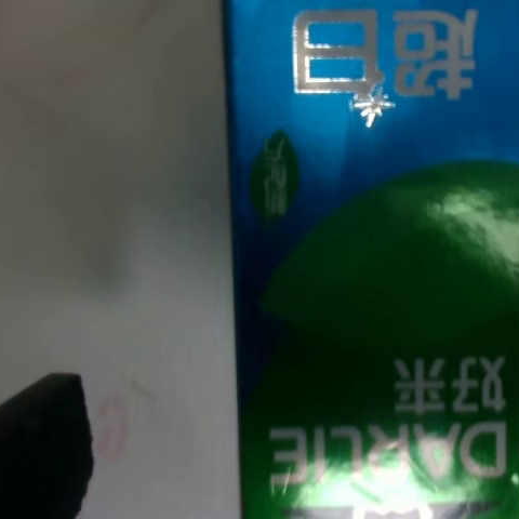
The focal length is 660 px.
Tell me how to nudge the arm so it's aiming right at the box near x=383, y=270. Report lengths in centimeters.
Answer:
It needs 0 cm right and 3 cm up.
